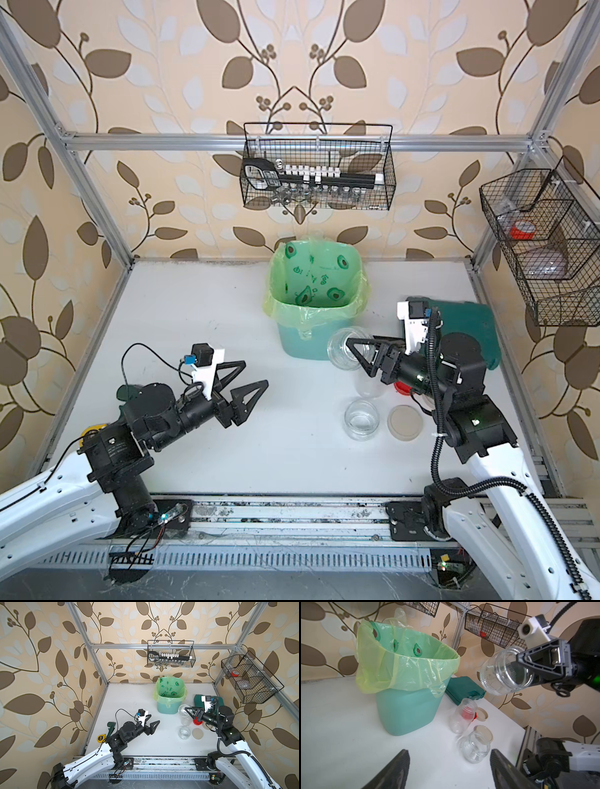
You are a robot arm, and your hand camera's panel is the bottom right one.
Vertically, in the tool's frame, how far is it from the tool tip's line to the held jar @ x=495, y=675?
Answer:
31 mm up
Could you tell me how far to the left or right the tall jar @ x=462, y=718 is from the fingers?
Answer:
45 mm to the right
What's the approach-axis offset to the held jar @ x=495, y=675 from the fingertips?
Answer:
About 129 mm
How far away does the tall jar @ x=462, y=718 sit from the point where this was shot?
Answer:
About 379 mm
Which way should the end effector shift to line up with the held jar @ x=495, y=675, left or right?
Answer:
Right
